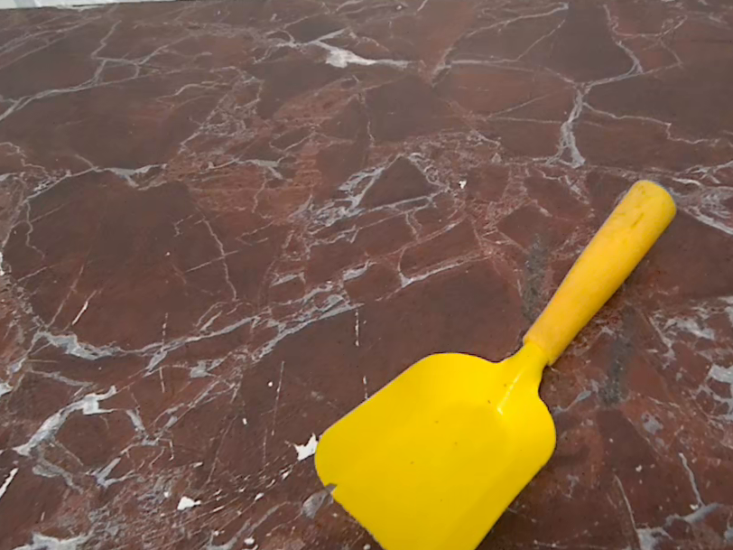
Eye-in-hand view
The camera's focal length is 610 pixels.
Would you say pixel x=408, y=506 sits under 0.1 m away from the camera?
no

Pixel x=506, y=239 from pixel x=13, y=35, distance, in m? No need to be exact.
approx. 0.46 m

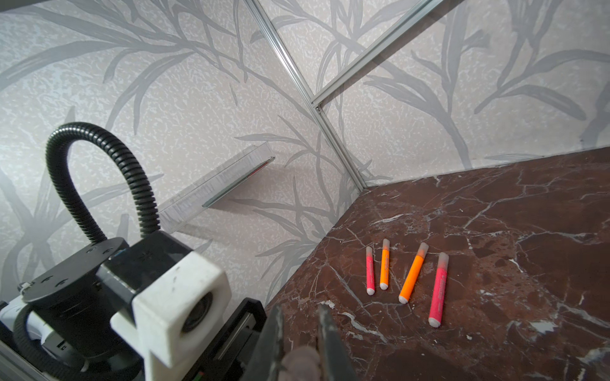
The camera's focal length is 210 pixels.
Would you say pixel x=411, y=78 sits under 0.29 m away from the camera?
no

Pixel x=105, y=243 from pixel x=411, y=78, distance, in m? No need to be exact.
approx. 0.70 m

